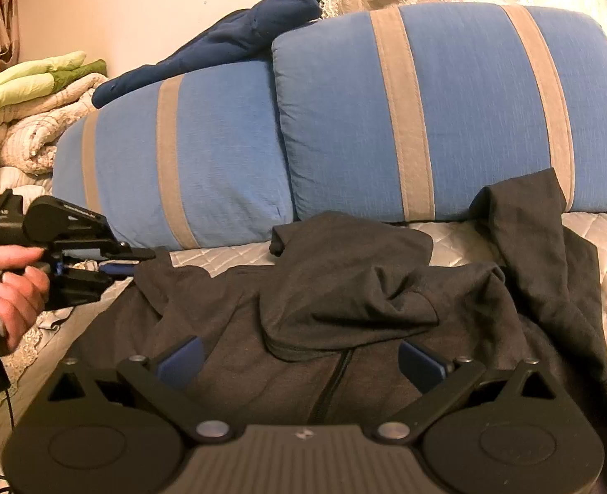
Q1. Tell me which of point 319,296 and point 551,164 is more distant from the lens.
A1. point 551,164

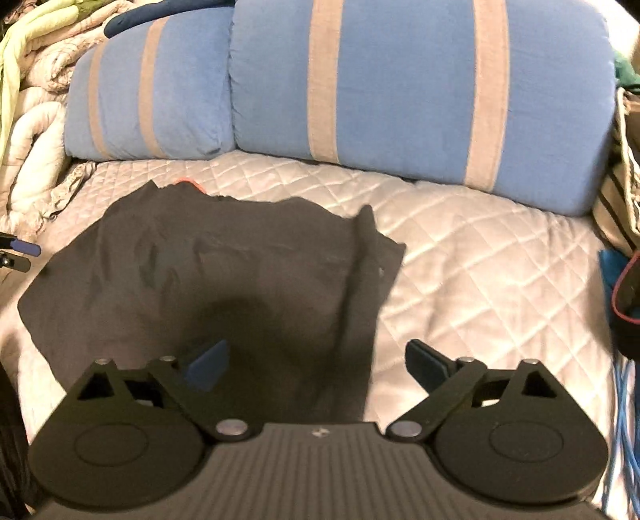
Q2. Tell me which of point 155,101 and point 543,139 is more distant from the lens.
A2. point 155,101

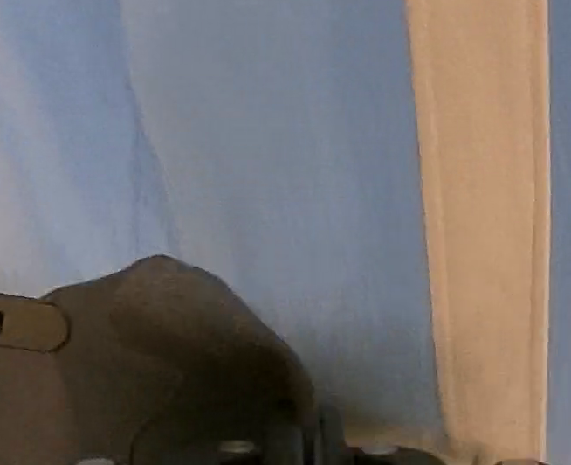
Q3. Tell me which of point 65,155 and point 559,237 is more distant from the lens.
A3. point 65,155

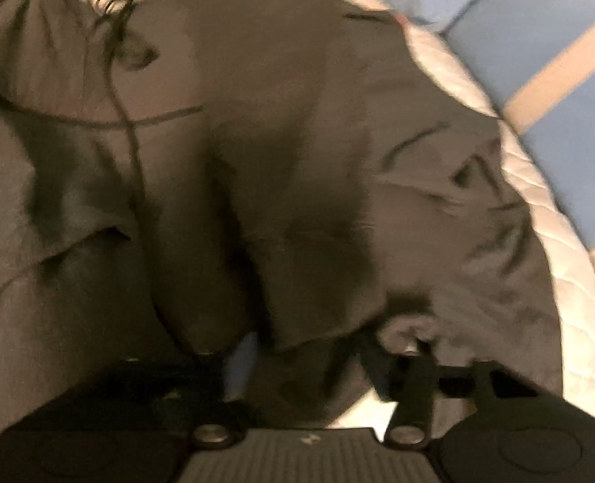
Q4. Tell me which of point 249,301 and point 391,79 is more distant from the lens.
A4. point 391,79

